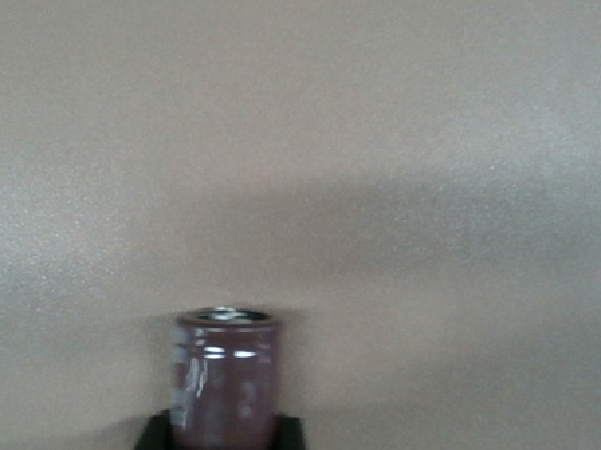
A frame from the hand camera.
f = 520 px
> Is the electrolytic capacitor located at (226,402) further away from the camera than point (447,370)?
No.
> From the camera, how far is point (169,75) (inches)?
6.1 inches.
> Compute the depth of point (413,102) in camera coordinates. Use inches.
6.4 inches.
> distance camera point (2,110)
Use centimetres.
15.0 centimetres.
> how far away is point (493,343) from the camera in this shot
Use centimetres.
16.3 centimetres.
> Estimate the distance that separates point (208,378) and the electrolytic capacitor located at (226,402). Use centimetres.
0.8 centimetres.
